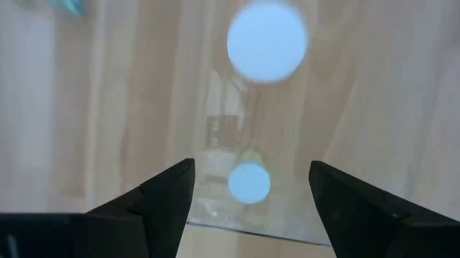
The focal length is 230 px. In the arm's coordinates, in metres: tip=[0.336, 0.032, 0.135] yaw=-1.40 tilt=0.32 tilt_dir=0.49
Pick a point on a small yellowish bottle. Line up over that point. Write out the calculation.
Small yellowish bottle: pixel (250, 181)
Where the gripper would land: (254, 160)
Offset right in the image ≈ -0.002 m
Offset up in the image ≈ -0.014 m
Image right, in the arm's axes = (cos(yaw), sin(yaw)) = (cos(-1.40), sin(-1.40)) = (0.170, -0.985)
Image up, in the arm's axes = (-sin(yaw), cos(yaw)) = (0.985, 0.170)
Move = offset right × image right + offset up × image up = -0.002 × (0.170, -0.985) + (-0.014) × (0.985, 0.170) = (-0.014, 0.000) m
New position = tip + move = (0.336, 0.032) + (-0.014, 0.000) = (0.322, 0.032) m
Distance to move = √((-0.014)² + 0.000²) = 0.014 m
Lined up before the move (within 0.02 m)? 0.014 < 0.02, so yes
